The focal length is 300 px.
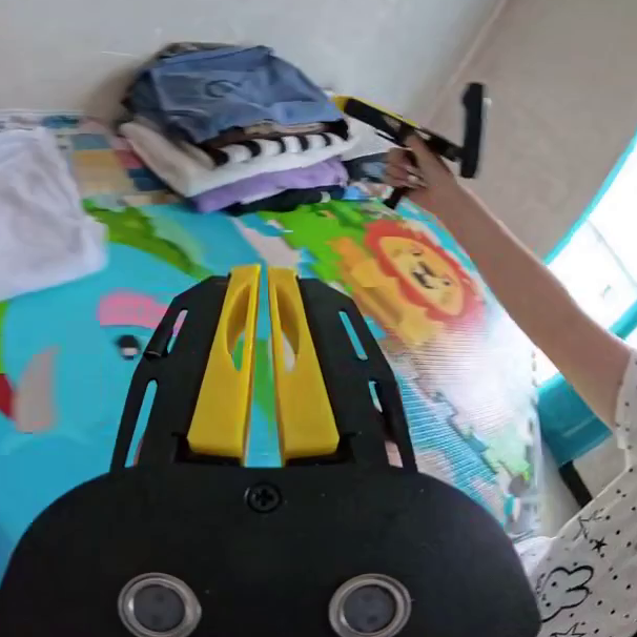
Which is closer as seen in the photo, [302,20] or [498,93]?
[302,20]

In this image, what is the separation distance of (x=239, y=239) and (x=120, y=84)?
1.363 feet

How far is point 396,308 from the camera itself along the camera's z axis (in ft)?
1.635

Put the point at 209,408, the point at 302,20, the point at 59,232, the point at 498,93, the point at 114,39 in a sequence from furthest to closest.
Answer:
the point at 498,93
the point at 302,20
the point at 114,39
the point at 59,232
the point at 209,408

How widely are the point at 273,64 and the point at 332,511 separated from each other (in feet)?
2.269

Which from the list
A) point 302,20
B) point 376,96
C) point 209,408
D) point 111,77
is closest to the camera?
point 209,408

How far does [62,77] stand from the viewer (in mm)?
263

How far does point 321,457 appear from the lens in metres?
0.068

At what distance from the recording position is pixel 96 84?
32.2 centimetres

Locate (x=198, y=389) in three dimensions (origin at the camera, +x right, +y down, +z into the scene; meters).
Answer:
(-0.031, 0.019, 0.073)

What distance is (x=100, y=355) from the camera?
0.207 meters

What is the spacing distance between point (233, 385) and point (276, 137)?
0.467 metres

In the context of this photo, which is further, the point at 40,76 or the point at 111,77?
the point at 111,77

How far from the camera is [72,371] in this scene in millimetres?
185

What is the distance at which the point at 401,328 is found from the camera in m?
0.468

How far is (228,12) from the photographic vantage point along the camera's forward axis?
36.4cm

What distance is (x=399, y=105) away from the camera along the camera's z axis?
1111mm

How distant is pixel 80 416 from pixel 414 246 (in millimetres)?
742

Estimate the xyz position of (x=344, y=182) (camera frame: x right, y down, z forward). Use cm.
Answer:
(6.2, -29.1, 59.5)

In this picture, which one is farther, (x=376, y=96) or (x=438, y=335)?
(x=376, y=96)

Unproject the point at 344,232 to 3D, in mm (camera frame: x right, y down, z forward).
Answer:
(55, -171, 581)

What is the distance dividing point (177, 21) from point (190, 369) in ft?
2.128

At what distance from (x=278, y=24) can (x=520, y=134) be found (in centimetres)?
149.3
